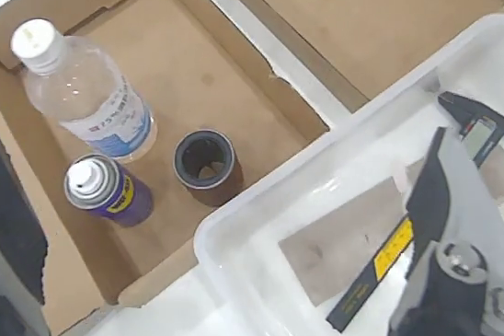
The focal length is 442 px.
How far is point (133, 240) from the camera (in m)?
0.406
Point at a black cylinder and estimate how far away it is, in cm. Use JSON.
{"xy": [218, 177], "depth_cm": 34.2}
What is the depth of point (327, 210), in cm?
38.7
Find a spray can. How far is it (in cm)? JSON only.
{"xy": [108, 190], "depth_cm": 32.9}
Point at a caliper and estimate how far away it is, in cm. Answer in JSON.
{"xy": [480, 130], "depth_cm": 37.7}
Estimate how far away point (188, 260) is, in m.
0.361
